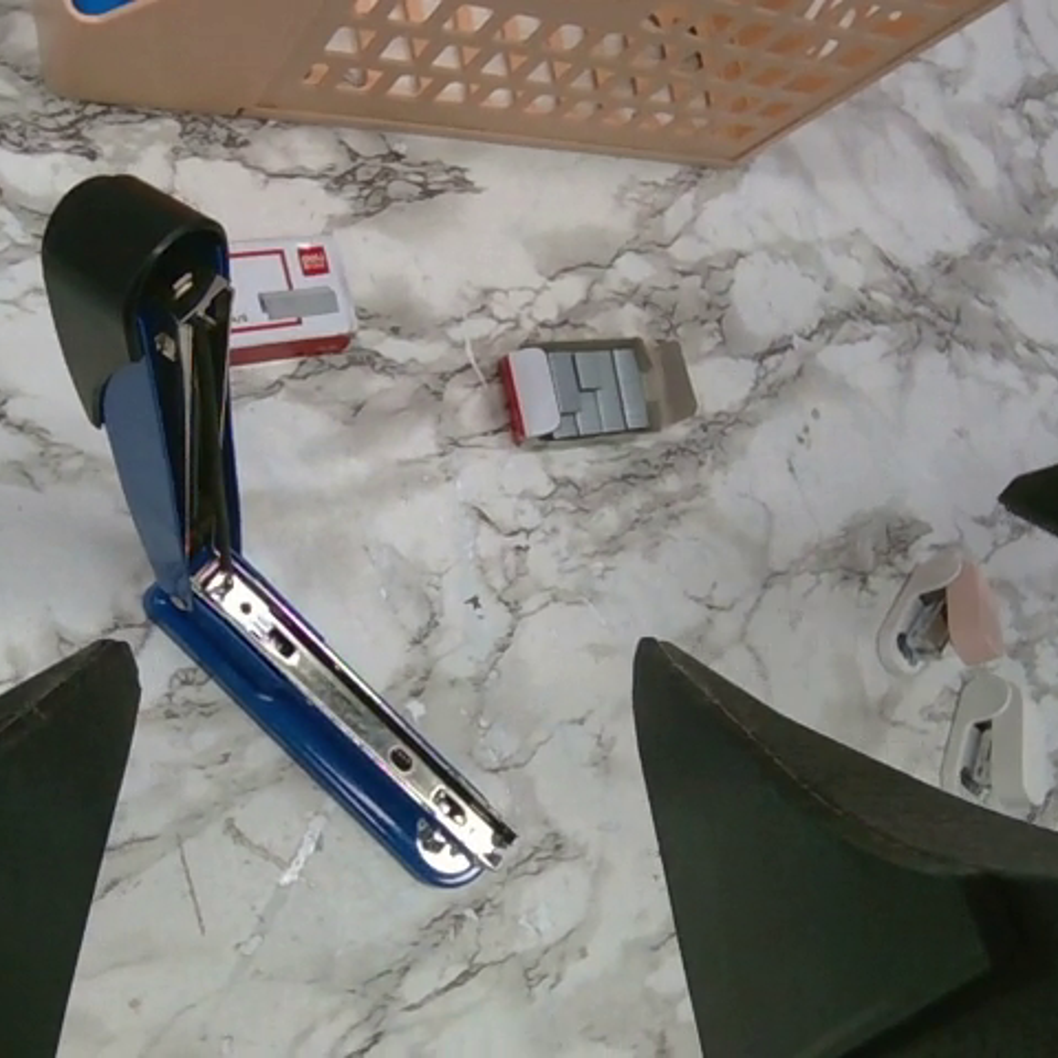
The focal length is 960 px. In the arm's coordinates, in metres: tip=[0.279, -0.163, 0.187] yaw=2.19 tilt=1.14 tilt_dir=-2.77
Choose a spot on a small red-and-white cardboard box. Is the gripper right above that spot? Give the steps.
Small red-and-white cardboard box: pixel (292, 303)
Spot straight below the gripper: (132, 698)
Offset right in the image ≈ 0.040 m
Offset up in the image ≈ 0.132 m
Image right, in the arm's axes = (cos(yaw), sin(yaw)) = (cos(2.19), sin(2.19)) = (-0.580, 0.814)
Image up, in the arm's axes = (-sin(yaw), cos(yaw)) = (-0.814, -0.580)
Move = offset right × image right + offset up × image up = 0.040 × (-0.580, 0.814) + 0.132 × (-0.814, -0.580) = (-0.131, -0.044) m
Goal = tip + move = (0.279, -0.163) + (-0.131, -0.044) = (0.148, -0.207) m
Length of the move = √((-0.131)² + (-0.044)²) = 0.138 m
Lined up (within 0.02 m)? 0.138 ≥ 0.02, so no
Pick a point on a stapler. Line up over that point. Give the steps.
Stapler: pixel (135, 252)
Spot straight below the gripper: (132, 698)
Offset right in the image ≈ -0.038 m
Offset up in the image ≈ 0.070 m
Image right, in the arm's axes = (cos(yaw), sin(yaw)) = (cos(2.19), sin(2.19)) = (-0.580, 0.814)
Image up, in the arm's axes = (-sin(yaw), cos(yaw)) = (-0.814, -0.580)
Move = offset right × image right + offset up × image up = -0.038 × (-0.580, 0.814) + 0.070 × (-0.814, -0.580) = (-0.035, -0.072) m
Goal = tip + move = (0.279, -0.163) + (-0.035, -0.072) = (0.244, -0.235) m
Length of the move = √((-0.035)² + (-0.072)²) = 0.080 m
Lined up before the move (within 0.02 m)? 0.080 ≥ 0.02, so no
